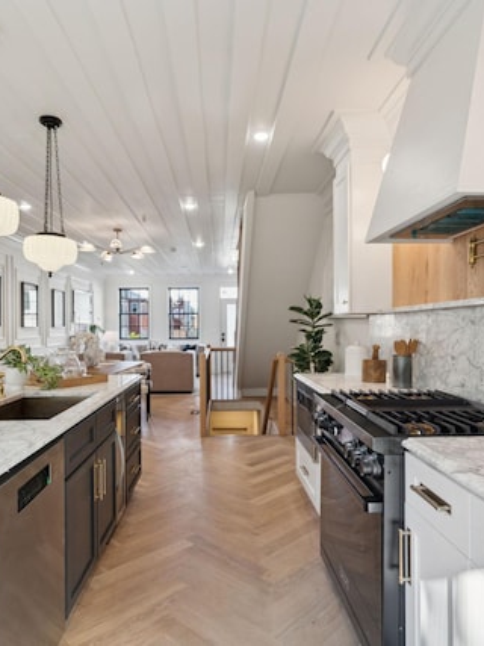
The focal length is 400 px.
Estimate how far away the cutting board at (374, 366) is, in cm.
277.7
